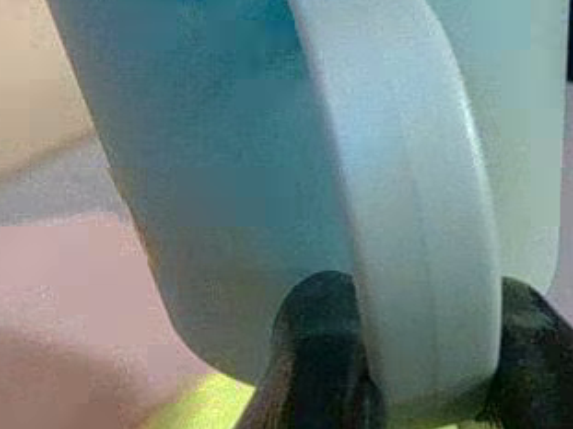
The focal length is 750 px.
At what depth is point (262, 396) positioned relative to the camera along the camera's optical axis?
7.3 cm

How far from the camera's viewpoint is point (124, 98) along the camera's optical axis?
0.104 metres

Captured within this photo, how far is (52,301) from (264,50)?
8.05 inches

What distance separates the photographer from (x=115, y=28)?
3.79 inches

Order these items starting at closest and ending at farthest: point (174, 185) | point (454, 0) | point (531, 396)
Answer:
point (531, 396)
point (454, 0)
point (174, 185)

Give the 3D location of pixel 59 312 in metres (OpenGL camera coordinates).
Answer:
(-0.077, -0.034, -0.262)

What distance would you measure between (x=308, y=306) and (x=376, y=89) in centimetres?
3.2

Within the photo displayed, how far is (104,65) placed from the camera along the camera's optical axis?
104 mm

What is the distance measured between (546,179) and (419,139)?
0.063 m

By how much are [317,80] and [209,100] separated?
1.09 inches

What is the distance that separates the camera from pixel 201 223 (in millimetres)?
108

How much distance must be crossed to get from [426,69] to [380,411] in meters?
0.032

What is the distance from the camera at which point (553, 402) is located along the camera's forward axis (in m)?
0.063

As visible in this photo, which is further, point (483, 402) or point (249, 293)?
point (249, 293)

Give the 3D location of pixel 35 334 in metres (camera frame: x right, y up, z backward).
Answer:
(-0.082, -0.040, -0.250)

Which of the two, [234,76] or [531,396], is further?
[234,76]

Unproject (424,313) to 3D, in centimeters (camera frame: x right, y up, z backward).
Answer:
(1.3, -0.9, -6.7)

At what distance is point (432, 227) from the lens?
0.064 metres

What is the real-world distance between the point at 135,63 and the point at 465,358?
0.057 m

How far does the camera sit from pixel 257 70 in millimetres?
88

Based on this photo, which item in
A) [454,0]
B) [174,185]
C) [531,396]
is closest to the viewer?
[531,396]

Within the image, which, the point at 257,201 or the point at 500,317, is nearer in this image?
the point at 500,317

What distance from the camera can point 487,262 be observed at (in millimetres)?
66
